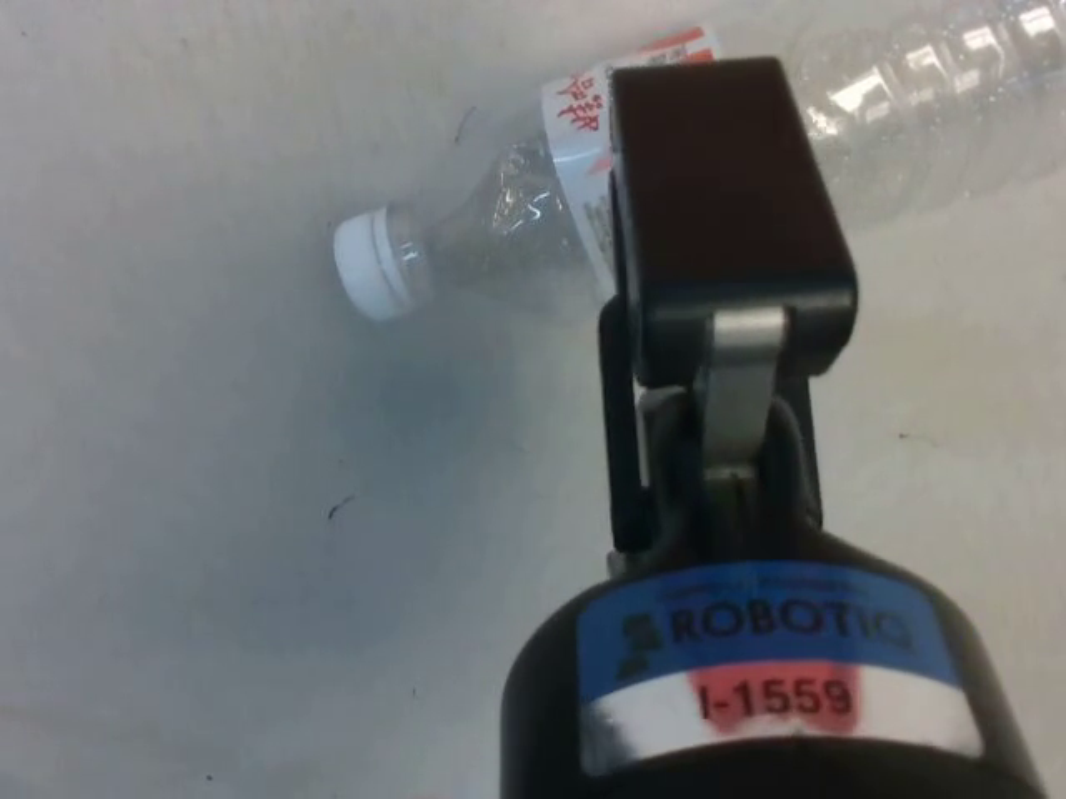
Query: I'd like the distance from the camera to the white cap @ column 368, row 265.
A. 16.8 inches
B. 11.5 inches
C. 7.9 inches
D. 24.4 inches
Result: B
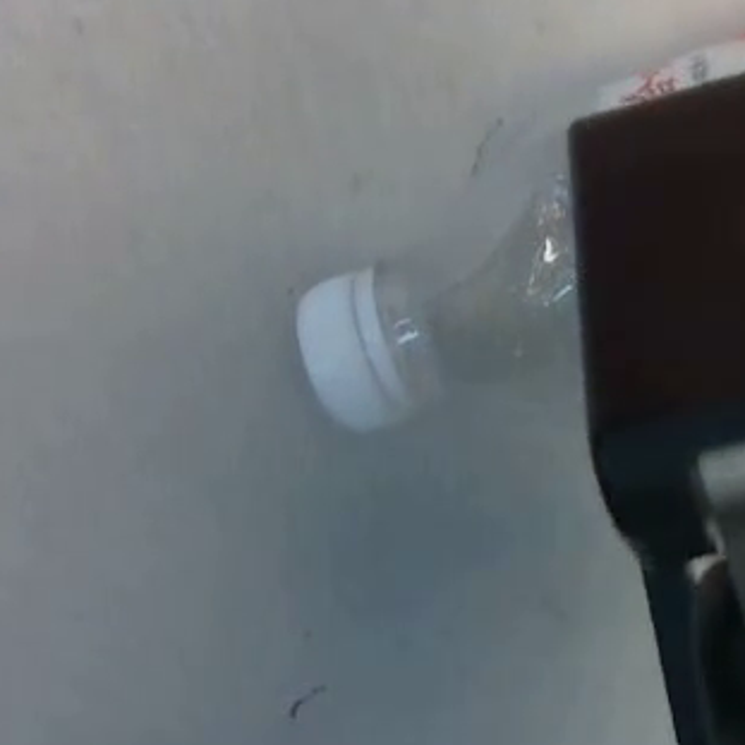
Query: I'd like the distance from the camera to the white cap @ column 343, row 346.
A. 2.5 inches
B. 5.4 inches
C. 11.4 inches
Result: C
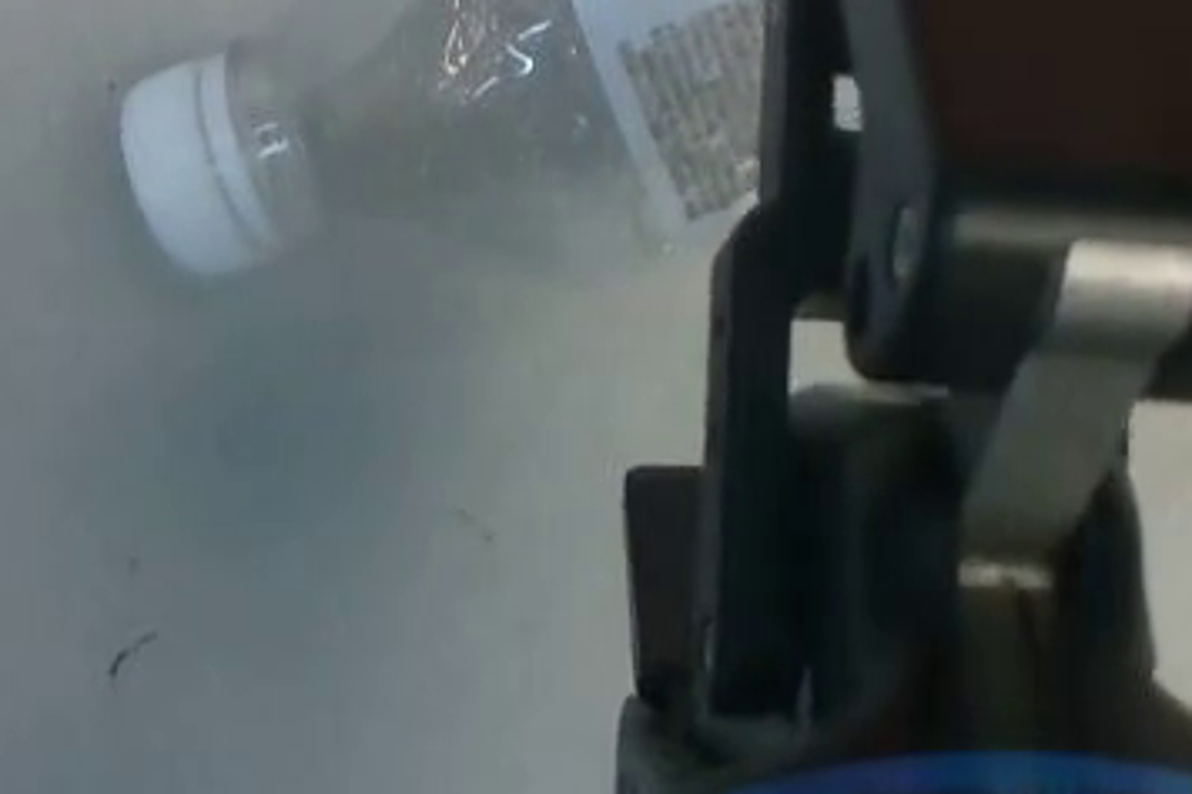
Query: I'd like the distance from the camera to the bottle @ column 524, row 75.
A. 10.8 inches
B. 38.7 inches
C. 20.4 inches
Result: A
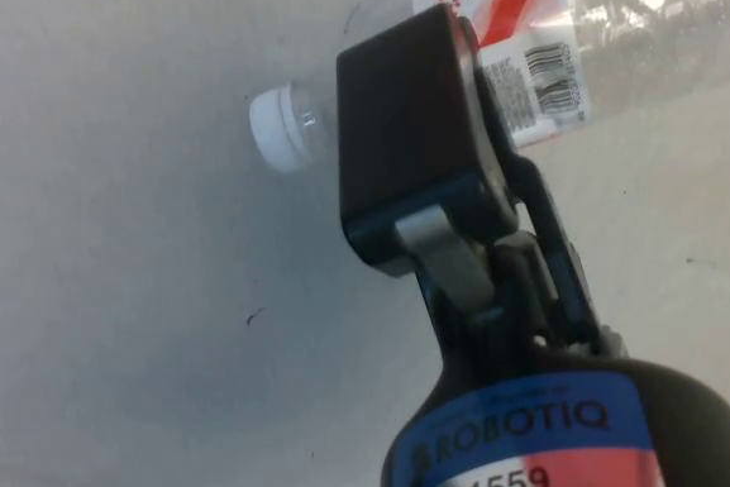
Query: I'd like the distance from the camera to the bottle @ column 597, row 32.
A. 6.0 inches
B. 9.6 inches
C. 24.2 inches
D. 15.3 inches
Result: B
